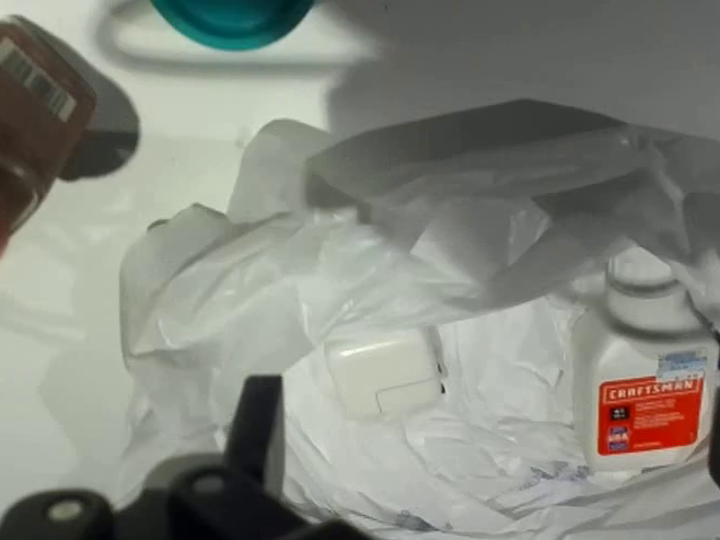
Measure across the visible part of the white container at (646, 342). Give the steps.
Actual size: about 5.8 cm
Edges: (572, 358), (717, 358)
Size in the image = 717 - 572 = 145 px
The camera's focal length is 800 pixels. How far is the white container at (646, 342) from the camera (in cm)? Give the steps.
Depth = focal length * actual size / size in the image = 800 * 5.8 / 145 = 32.0 cm
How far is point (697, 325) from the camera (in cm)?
33.4
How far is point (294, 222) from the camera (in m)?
0.28
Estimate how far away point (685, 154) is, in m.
0.25
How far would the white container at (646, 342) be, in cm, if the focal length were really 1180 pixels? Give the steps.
Depth = focal length * actual size / size in the image = 1180 * 5.8 / 145 = 47.2 cm
